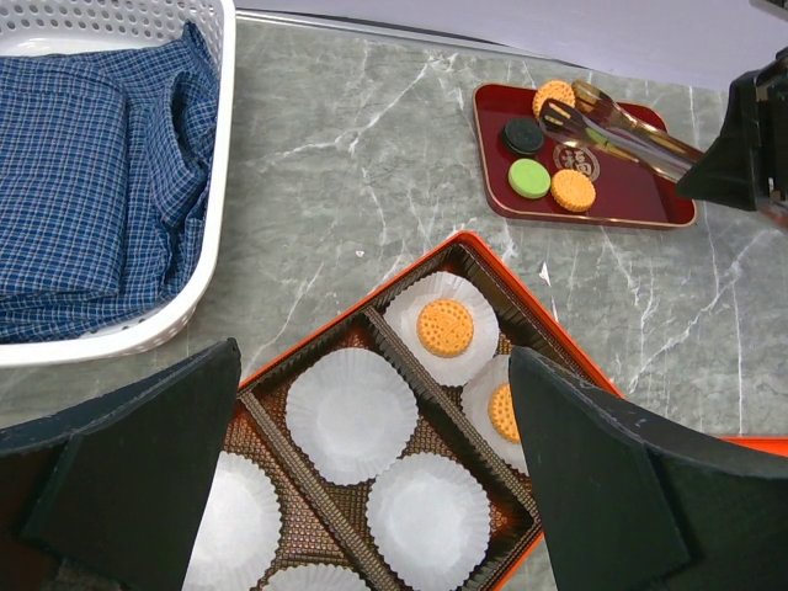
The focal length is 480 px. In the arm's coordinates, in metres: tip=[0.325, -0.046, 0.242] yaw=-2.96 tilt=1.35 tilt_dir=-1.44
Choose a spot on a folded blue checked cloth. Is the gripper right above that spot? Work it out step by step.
Folded blue checked cloth: pixel (86, 185)
Going straight down, the gripper lands at: (318, 456)
Offset right in the image ~ -0.183 m
Offset up in the image ~ 0.174 m
Image right, in the arm's axes = (cos(yaw), sin(yaw)) = (cos(-2.96), sin(-2.96)) = (-0.984, -0.181)
Image up, in the arm's axes = (-sin(yaw), cos(yaw)) = (0.181, -0.984)
Move = offset right * image right + offset up * image up = -0.183 * (-0.984, -0.181) + 0.174 * (0.181, -0.984) = (0.212, -0.138) m
New position = tip + move = (0.325, -0.046) + (0.212, -0.138) = (0.537, -0.184) m
Distance to move = sqrt(0.212**2 + (-0.138)**2) = 0.253 m
Lined up (within 0.02 m)? 0.253 >= 0.02, so no
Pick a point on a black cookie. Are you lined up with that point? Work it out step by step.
Black cookie: pixel (521, 136)
Going straight down, the gripper lands at: (318, 456)
Offset right in the image ~ 0.186 m
Offset up in the image ~ 0.330 m
Image right, in the arm's axes = (cos(yaw), sin(yaw)) = (cos(-2.96), sin(-2.96)) = (-0.984, -0.181)
Image up, in the arm's axes = (-sin(yaw), cos(yaw)) = (0.181, -0.984)
Move = offset right * image right + offset up * image up = 0.186 * (-0.984, -0.181) + 0.330 * (0.181, -0.984) = (-0.123, -0.358) m
New position = tip + move = (0.325, -0.046) + (-0.123, -0.358) = (0.202, -0.404) m
Distance to move = sqrt((-0.123)**2 + (-0.358)**2) = 0.379 m
Lined up (within 0.02 m)? 0.379 >= 0.02, so no
